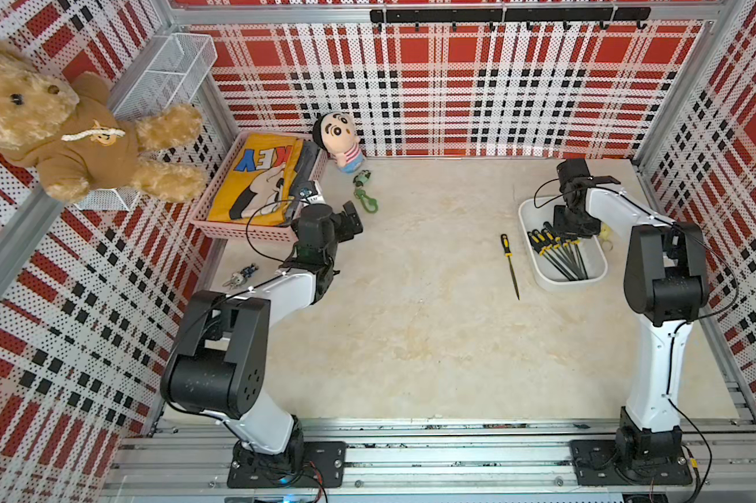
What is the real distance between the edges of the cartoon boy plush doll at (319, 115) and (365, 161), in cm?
17.4
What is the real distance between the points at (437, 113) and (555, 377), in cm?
72.4
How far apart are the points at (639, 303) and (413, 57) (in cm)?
74.2
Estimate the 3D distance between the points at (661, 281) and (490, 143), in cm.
76.0
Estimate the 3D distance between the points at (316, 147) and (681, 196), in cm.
98.4
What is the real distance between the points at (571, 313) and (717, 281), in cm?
36.1
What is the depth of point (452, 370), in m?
0.874
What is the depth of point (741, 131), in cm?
89.8
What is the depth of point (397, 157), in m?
1.299
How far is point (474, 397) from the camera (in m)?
0.830
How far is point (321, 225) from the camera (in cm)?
72.9
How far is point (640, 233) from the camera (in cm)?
58.7
